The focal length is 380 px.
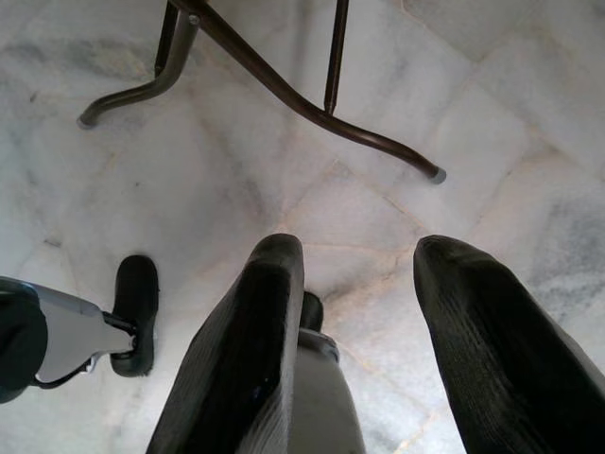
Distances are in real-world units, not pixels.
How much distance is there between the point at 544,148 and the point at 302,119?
421mm

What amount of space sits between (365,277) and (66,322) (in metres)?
0.42

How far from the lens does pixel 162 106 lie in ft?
2.22

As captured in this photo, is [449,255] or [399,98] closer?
[449,255]

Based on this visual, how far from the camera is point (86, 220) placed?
25.99 inches

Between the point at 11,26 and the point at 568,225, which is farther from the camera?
the point at 11,26

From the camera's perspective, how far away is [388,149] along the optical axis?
1.847ft

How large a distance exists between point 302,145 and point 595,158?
500 mm

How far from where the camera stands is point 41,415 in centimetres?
63.1

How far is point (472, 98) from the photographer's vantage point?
663mm

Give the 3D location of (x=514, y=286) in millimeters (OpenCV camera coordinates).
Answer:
(38, 11, 69)

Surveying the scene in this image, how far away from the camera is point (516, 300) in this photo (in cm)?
6.5

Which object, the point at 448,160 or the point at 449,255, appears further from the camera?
the point at 448,160

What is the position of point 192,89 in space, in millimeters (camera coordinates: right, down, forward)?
(-198, -239, 679)

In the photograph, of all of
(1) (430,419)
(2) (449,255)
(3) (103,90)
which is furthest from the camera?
(3) (103,90)

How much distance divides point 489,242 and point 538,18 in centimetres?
42.1

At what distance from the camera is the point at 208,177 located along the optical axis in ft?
2.16

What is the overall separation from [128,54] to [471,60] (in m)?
0.62

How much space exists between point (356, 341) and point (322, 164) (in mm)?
303

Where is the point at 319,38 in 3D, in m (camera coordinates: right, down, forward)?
(0.031, -0.334, 0.684)

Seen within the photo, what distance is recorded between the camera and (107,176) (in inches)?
26.27

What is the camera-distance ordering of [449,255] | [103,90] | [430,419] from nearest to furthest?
[449,255]
[430,419]
[103,90]

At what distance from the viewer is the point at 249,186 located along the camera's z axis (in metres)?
0.66
